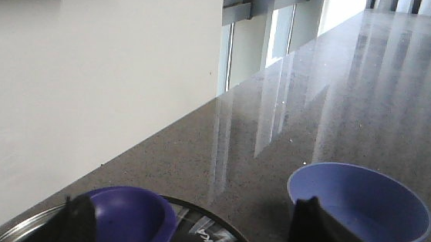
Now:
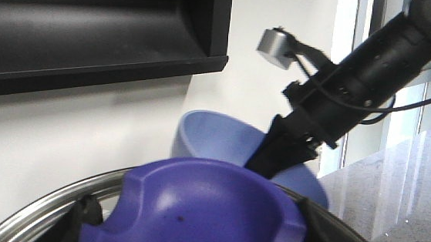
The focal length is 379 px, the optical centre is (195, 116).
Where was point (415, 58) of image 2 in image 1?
moved
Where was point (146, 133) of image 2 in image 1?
[9, 44]
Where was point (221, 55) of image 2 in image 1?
out of view
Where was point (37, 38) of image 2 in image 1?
out of view
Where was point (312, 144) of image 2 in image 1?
moved
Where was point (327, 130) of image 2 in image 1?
moved
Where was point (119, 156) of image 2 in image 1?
out of view
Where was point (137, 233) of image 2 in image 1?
moved
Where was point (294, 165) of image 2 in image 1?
moved
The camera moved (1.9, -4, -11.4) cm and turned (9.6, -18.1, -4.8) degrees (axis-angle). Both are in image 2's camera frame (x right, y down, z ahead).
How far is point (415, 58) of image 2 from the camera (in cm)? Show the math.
In image 1: it moved, so can't triangulate
Depth ~ 31.9 cm
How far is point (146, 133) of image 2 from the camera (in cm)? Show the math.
In image 1: (9, 44)
Lens distortion: small
Corrected for the turn = (9, 44) rotated by (-9.6, 18.1, 4.8) degrees = (147, 103)
Disparity in y = 103 - 133 = -30 px
Pixels from centre = 103 - 116 = -13 px
Depth = (focal length * move down - pixels from centre * move ahead) / disparity = (379 * (-4) - (-13) * (-11.4)) / (-30) = (-1516 - 148.2) / (-30) = -1664.2 / (-30) = 55.5 cm
